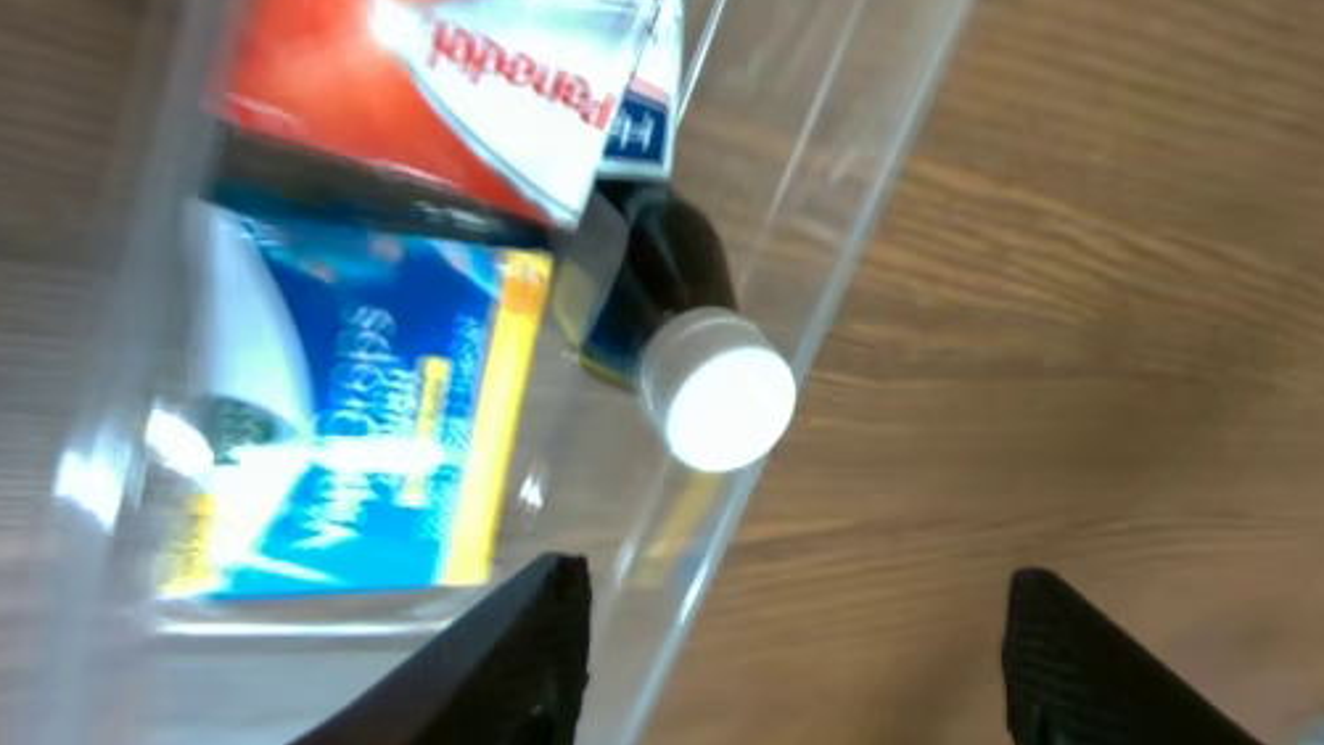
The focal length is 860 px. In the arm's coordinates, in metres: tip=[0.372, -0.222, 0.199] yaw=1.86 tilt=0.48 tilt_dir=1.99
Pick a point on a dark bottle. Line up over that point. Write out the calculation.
Dark bottle: pixel (669, 347)
Spot straight below the gripper: (492, 180)
Offset right in the picture ≈ 0.018 m
Offset up in the picture ≈ -0.014 m
Picture right, in the arm's axes = (cos(yaw), sin(yaw)) = (cos(1.86), sin(1.86)) = (-0.285, 0.958)
Picture up, in the arm's axes = (-sin(yaw), cos(yaw)) = (-0.958, -0.285)
Move = offset right × picture right + offset up × picture up = 0.018 × (-0.285, 0.958) + (-0.014) × (-0.958, -0.285) = (0.008, 0.021) m
New position = tip + move = (0.372, -0.222) + (0.008, 0.021) = (0.380, -0.201) m
Length of the move = √(0.008² + 0.021²) = 0.022 m
Lined up before the move (within 0.02 m)? 0.022 ≥ 0.02, so no
